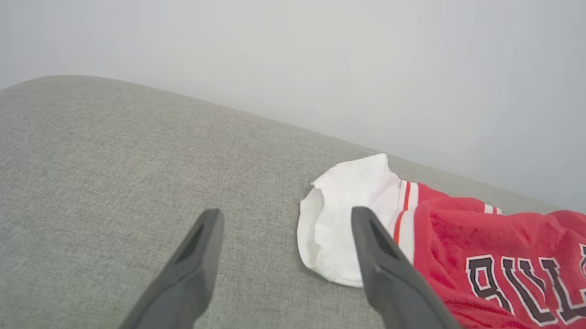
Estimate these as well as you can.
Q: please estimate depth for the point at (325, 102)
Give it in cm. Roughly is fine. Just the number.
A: 52
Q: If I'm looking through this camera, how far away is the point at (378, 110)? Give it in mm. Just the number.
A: 524
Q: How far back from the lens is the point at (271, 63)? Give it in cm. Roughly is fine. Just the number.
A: 49
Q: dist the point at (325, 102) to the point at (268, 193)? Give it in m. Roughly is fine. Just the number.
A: 0.30
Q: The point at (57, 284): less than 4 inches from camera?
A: no
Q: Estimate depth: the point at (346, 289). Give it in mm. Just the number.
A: 196
